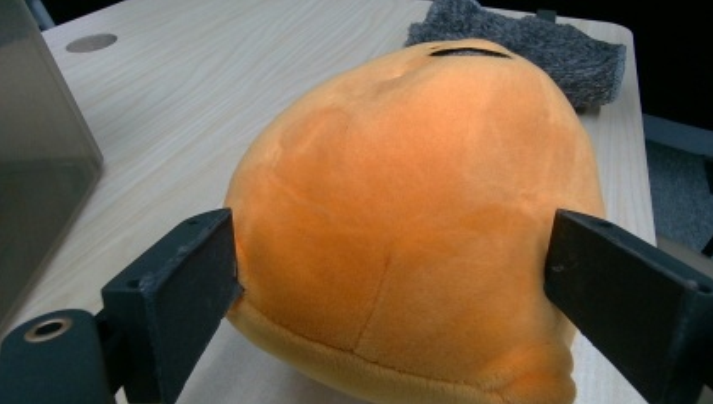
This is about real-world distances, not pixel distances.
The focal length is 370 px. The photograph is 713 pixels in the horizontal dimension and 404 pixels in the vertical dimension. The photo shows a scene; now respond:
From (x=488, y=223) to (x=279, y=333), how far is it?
0.191 ft

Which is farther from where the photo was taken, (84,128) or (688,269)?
(84,128)

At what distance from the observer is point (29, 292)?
0.179 meters

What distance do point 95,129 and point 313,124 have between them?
0.261m

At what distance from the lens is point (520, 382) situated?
0.265ft

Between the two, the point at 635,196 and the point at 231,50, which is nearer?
the point at 635,196

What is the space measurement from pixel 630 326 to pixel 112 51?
46.5 centimetres

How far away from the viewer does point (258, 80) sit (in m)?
0.322

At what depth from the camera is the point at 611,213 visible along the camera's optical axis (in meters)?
0.205

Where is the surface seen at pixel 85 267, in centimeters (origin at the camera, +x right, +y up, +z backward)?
(-14.0, -3.4, -18.9)

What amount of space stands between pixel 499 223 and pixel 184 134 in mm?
248

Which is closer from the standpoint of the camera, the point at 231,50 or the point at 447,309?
the point at 447,309

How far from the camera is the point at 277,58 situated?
351mm

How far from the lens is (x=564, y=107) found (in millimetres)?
101

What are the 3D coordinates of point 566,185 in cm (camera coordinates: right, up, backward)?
(5.5, 0.4, -9.6)

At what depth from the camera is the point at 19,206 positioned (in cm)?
17.4

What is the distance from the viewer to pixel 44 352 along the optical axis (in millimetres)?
50

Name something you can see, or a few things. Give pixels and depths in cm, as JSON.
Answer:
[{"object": "plush", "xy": [406, 194], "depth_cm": 8.5}]
